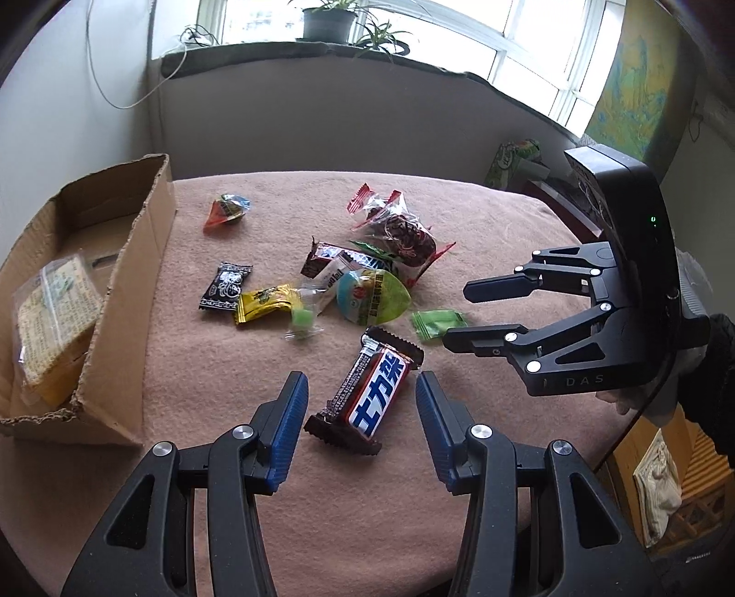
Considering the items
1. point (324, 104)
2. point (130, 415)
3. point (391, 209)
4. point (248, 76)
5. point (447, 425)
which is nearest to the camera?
point (447, 425)

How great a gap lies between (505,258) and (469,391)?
186 millimetres

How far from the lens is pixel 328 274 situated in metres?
0.198

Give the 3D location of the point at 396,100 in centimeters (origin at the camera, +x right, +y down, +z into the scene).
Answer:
(9.5, -56.7, 63.2)

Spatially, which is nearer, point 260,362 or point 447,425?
point 447,425

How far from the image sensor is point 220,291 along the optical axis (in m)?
0.181

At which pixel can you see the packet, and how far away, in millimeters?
(434,323), 200 millimeters

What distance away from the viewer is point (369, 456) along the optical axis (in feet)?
0.452

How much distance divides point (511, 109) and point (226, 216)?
3.258 ft

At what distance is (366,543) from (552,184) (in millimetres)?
1246

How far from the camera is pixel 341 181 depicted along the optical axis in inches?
12.89

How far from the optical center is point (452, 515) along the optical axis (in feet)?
0.394

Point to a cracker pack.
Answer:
(50,316)

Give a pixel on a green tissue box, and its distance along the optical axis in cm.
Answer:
(514, 160), 78.8 cm

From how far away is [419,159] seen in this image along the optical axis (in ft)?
2.637

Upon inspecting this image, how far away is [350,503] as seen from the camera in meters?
0.119

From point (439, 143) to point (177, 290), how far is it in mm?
869

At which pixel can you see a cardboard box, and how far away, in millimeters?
(137, 256), 138 millimeters

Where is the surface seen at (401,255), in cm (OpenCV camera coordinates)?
(3.1, -3.9, 21.9)

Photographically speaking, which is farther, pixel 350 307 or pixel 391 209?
pixel 391 209

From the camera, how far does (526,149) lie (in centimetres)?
75.7
